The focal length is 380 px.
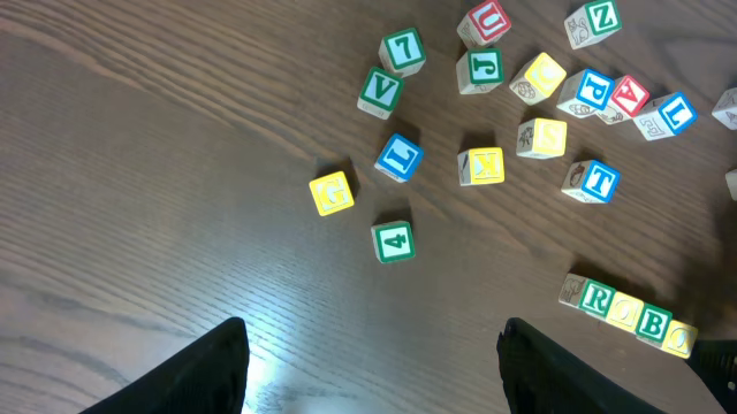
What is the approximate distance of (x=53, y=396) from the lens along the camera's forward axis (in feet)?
1.039

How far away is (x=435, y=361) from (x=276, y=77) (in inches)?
11.78

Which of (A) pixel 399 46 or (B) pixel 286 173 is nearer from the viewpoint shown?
(A) pixel 399 46

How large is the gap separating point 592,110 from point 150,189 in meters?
0.401

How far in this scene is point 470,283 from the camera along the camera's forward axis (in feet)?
1.158

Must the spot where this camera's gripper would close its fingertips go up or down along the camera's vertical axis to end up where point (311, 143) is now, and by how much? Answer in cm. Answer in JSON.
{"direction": "up", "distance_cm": 9.2}

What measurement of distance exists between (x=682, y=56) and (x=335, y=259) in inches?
15.75

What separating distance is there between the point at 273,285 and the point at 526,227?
0.243m

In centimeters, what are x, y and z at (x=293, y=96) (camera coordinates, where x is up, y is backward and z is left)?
(10.0, -33.5, 7.0)

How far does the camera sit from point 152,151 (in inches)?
12.71

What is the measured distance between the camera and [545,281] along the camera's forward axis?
0.360 metres

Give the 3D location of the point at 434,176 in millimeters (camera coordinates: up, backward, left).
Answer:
(29, -348, -59)

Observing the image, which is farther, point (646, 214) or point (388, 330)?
point (646, 214)

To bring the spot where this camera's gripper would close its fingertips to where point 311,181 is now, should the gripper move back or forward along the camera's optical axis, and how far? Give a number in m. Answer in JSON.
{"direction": "forward", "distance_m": 0.211}

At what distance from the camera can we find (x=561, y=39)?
360mm

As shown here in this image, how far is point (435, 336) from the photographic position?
35.0 centimetres

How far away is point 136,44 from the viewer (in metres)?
0.321

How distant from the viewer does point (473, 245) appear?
0.353 metres

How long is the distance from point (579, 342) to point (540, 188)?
0.157 m

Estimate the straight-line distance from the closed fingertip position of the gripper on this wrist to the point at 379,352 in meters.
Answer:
0.269

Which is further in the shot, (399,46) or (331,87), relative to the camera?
(331,87)

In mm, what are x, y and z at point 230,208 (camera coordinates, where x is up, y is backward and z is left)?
(-1, -330, 124)

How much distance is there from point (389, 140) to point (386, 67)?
69 mm

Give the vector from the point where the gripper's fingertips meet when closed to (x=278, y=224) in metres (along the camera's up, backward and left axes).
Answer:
(0.018, -0.239, 0.082)

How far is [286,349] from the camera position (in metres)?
0.336
